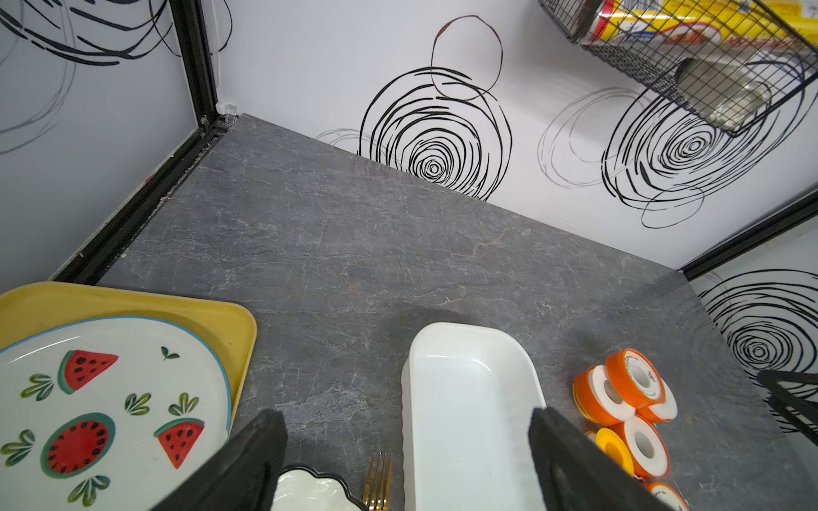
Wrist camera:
(1) Is the gold fork to your left, gripper-wise?
Solution: yes
(2) Teleop check — nudging the hand 0.076 m forward, would it still be short of the gold fork?
Solution: yes
